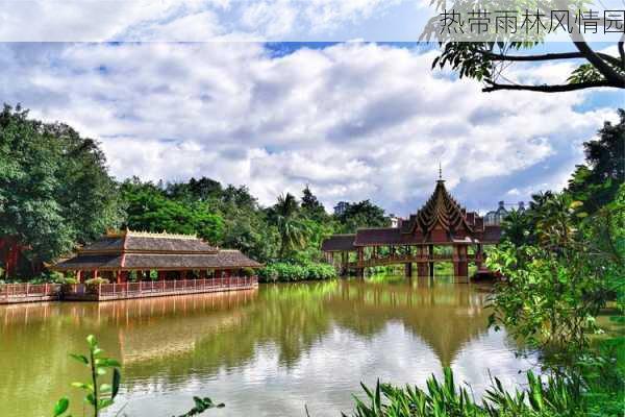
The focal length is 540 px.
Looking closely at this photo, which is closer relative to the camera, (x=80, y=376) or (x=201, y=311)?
(x=80, y=376)

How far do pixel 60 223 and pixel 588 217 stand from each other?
23397mm

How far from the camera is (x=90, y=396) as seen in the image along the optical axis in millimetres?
1700

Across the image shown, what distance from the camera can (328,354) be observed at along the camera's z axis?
1016cm

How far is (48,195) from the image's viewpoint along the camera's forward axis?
23047 millimetres

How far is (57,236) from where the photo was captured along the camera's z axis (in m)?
22.8

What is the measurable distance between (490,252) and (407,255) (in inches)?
1268

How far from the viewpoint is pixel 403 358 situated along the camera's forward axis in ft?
31.7

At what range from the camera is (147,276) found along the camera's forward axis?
29.3 meters

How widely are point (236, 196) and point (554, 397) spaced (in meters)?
50.5

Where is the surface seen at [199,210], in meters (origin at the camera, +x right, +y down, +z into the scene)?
(-7.76, 0.11, 37.38)

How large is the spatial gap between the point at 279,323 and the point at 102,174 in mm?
15494

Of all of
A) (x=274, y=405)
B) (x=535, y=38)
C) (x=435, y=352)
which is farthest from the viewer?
(x=435, y=352)

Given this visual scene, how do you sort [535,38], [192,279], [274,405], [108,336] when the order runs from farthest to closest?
[192,279]
[108,336]
[274,405]
[535,38]

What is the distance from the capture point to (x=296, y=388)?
25.2ft

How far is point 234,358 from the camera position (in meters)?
9.92

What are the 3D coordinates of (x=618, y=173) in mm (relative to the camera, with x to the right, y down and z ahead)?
(10906, -1245, 19406)

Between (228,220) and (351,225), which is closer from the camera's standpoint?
(228,220)

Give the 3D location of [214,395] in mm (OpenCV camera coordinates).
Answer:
(-1308, 2485, 7230)

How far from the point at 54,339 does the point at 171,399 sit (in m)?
6.32

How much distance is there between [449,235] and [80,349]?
27042 millimetres

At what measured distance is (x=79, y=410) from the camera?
664cm

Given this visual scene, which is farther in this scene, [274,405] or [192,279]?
[192,279]
